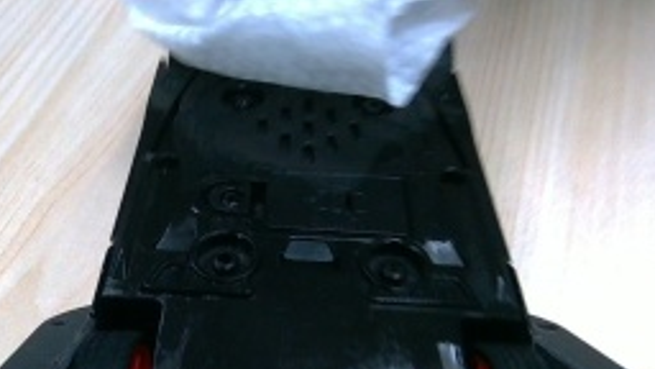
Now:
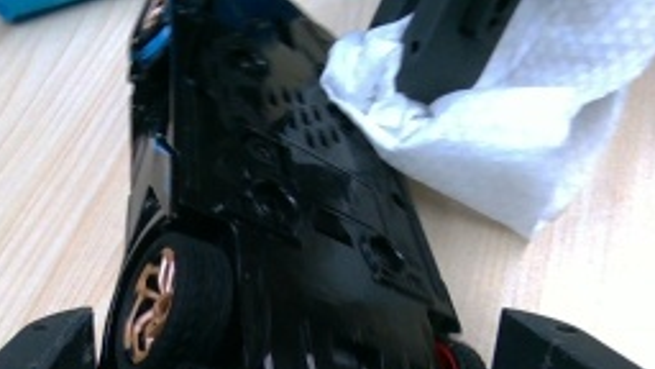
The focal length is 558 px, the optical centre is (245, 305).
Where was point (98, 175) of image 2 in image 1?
[19, 126]
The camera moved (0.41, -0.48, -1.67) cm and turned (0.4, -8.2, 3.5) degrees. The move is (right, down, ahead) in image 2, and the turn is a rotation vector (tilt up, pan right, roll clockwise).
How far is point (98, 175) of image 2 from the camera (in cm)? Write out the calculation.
Match in image 1: (19, 126)
Lens distortion: small
With the camera's turn undone = (19, 126) rotated by (-0.4, 8.2, -3.5) degrees = (98, 150)
Disparity in y = 150 - 175 = -25 px
Pixels from centre = 150 - 305 = -155 px
Depth = (focal length × move down - pixels from centre × move ahead) / disparity = (558 × (-0.48) - (-155) × (-1.67)) / (-25) = (-267.84 - 258.85) / (-25) = -526.69 / (-25) = 21.1 cm
